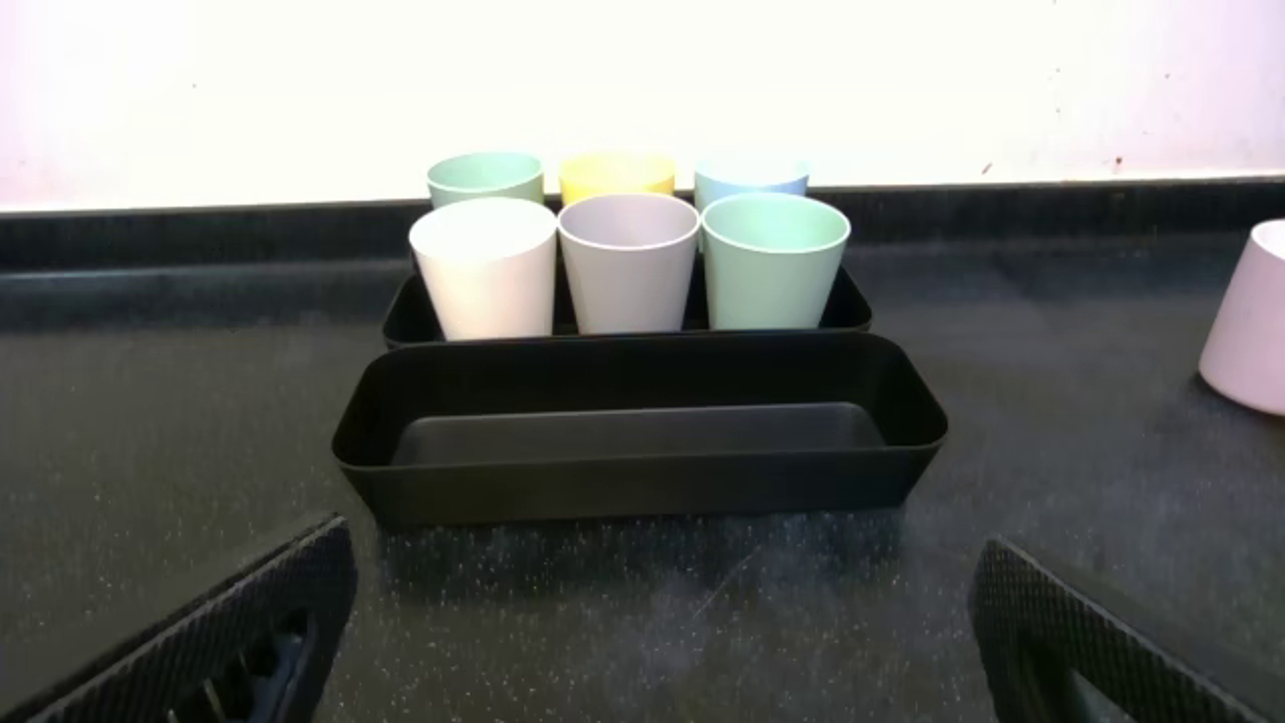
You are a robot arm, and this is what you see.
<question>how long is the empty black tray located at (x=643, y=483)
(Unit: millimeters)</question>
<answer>266</answer>
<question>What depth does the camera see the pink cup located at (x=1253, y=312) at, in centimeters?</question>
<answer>33.4</answer>
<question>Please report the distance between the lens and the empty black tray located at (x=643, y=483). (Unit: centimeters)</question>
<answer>27.1</answer>
